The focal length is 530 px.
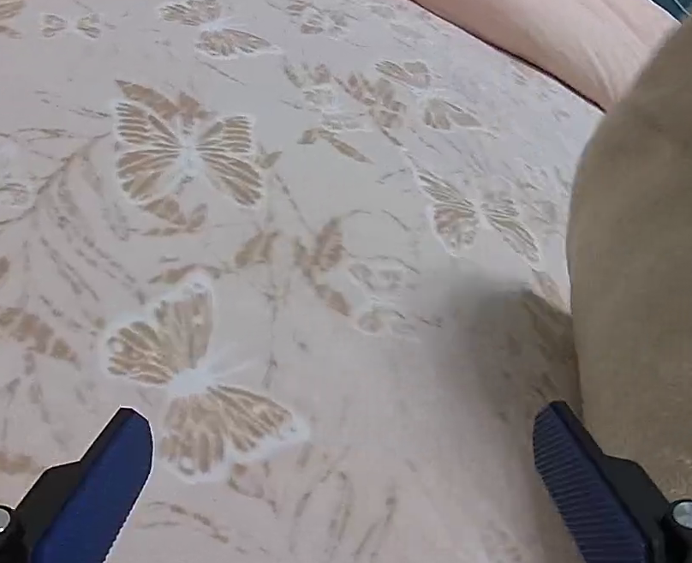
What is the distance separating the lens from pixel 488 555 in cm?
26.9

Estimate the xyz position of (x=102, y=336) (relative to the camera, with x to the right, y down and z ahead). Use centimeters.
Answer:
(-12.5, 2.9, 25.0)

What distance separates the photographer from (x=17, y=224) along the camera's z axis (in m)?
0.259

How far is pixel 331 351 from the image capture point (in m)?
0.314

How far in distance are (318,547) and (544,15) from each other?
95.8cm

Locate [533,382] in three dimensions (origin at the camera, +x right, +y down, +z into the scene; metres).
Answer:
(0.142, 0.077, 0.378)

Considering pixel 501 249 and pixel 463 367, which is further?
pixel 501 249

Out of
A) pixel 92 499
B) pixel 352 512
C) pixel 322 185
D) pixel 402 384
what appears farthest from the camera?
pixel 322 185

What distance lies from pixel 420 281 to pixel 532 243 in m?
0.172

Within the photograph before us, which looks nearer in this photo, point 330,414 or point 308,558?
point 308,558

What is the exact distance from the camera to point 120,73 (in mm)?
375

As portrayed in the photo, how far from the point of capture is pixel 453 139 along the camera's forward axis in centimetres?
55.7

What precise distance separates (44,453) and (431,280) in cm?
29.0

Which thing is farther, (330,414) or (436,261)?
(436,261)

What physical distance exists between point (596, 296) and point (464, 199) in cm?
21.3

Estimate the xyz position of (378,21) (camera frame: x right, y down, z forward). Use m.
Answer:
(0.048, -0.370, 0.691)

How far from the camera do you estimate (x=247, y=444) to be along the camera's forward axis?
0.253m

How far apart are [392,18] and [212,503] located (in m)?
0.724

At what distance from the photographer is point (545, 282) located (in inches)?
18.37

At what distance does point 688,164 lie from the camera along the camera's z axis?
0.772 ft

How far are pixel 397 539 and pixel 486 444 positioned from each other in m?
0.099

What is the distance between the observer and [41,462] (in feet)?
0.644

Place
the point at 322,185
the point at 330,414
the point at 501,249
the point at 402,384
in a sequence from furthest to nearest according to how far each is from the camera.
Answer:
the point at 501,249 → the point at 322,185 → the point at 402,384 → the point at 330,414
